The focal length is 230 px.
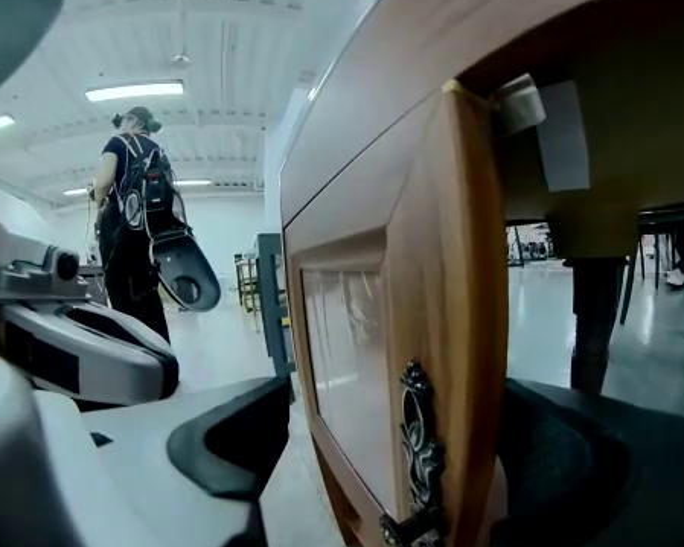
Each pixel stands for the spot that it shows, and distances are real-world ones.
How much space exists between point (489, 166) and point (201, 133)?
4.479m

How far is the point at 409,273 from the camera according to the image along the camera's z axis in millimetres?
82

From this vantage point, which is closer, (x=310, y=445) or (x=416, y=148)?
(x=416, y=148)

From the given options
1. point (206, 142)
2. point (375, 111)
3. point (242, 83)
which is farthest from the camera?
point (206, 142)

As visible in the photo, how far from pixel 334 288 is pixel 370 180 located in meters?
0.082

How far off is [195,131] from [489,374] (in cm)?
446.4

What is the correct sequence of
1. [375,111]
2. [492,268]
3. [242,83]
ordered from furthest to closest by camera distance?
[242,83]
[375,111]
[492,268]

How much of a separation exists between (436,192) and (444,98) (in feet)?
0.092

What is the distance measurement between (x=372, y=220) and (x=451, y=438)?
0.092m

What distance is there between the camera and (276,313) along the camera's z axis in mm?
937

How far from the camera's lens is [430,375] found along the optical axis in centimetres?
7.4

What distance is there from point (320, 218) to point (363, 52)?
102 millimetres

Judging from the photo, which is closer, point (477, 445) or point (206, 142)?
point (477, 445)

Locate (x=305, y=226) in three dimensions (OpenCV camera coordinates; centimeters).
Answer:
(-3.0, -3.8, 18.7)

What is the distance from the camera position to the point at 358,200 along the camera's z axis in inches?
4.29

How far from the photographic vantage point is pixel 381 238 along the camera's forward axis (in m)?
0.099

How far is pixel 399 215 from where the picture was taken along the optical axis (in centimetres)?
8.4

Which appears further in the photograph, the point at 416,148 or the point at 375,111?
the point at 375,111

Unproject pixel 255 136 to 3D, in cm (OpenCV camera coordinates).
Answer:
(-153.8, -227.8, 354.4)

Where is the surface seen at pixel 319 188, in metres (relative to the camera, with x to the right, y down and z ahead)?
(-0.016, -0.056, 0.149)

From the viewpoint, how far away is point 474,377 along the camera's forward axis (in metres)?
0.060

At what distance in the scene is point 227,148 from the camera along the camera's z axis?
12.445ft

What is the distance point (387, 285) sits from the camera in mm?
96
